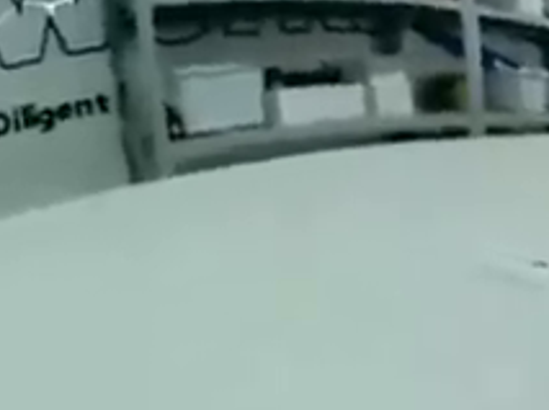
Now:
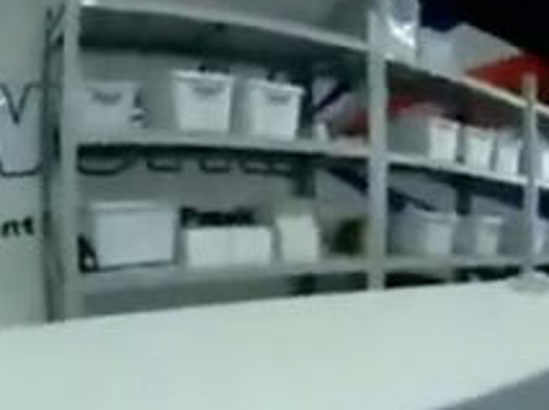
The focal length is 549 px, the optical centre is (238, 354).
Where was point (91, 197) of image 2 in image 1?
[171, 64]
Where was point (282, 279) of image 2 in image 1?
[380, 136]
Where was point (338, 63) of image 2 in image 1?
out of view
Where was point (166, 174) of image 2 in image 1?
[244, 38]
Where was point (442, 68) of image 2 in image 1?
out of view
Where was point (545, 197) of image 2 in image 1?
out of view
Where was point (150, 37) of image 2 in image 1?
out of view
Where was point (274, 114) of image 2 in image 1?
out of view
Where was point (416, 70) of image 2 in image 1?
out of view
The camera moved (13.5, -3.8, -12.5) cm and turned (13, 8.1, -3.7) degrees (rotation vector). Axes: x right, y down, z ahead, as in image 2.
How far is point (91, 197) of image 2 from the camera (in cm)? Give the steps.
In image 1: (171, 64)
Lens distortion: too large to triangulate
Depth by eye: about 254.7 cm
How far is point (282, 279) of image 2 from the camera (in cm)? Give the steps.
In image 1: (380, 136)
Lens distortion: too large to triangulate
Depth by eye: about 312.8 cm
